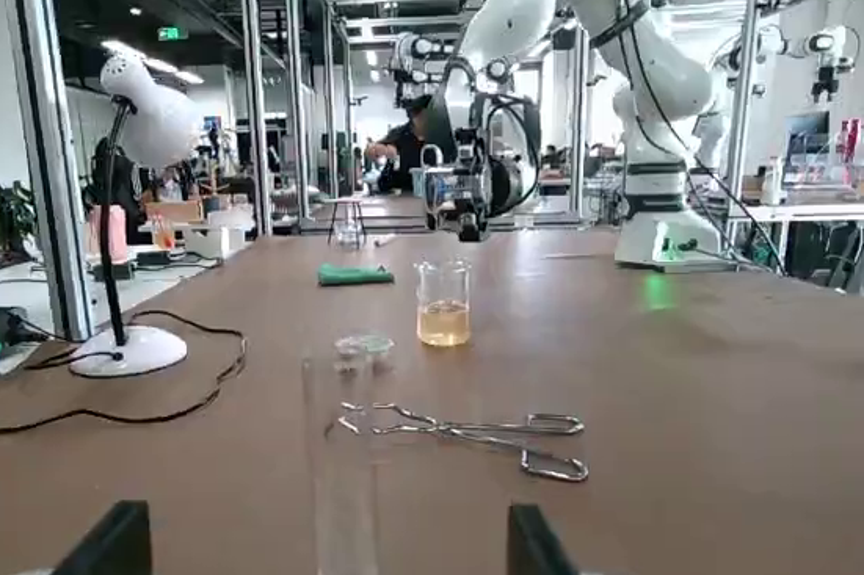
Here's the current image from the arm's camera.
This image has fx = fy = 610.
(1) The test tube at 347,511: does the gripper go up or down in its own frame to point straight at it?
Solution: down
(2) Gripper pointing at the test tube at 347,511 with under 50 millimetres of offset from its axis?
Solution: no
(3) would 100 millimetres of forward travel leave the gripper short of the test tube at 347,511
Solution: yes
